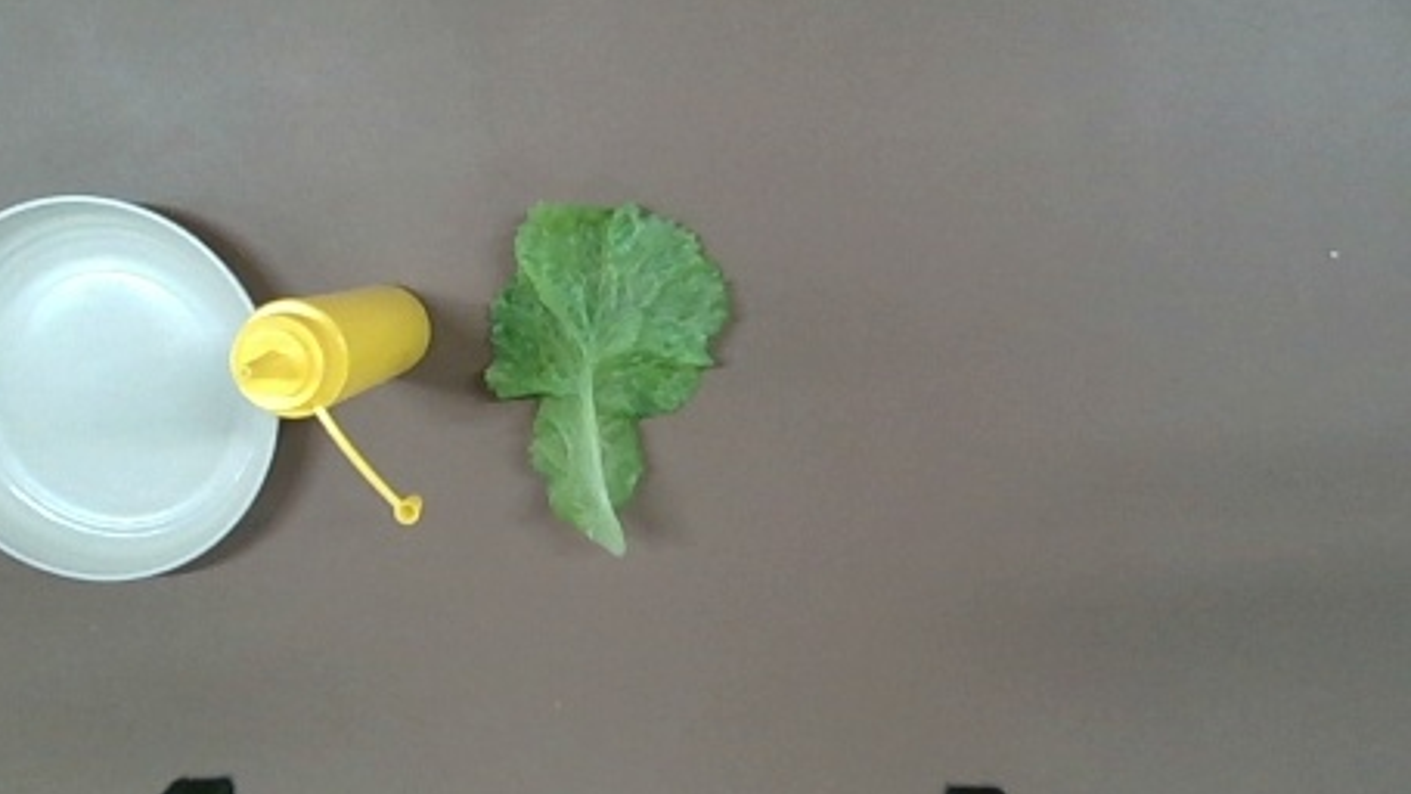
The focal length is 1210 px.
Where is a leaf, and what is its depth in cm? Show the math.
Position in the image: (615, 302)
Endpoints: (537, 465), (653, 215)
Size in the image = sqrt((653 - 537)^2 + (465 - 215)^2) = 276 px
Physical size: about 13.8 cm
Depth = focal length * physical size / size in the image = 1210 * 13.8 / 276 = 60.5 cm
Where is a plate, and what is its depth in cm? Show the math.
Position in the image: (85, 426)
Endpoints: (45, 198), (125, 577)
Size in the image = sqrt((125 - 45)^2 + (577 - 198)^2) = 387 px
Physical size: about 19.8 cm
Depth = focal length * physical size / size in the image = 1210 * 19.8 / 387 = 61.9 cm
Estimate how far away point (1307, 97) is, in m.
0.573
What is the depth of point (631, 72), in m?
0.592
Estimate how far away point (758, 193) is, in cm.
59.7
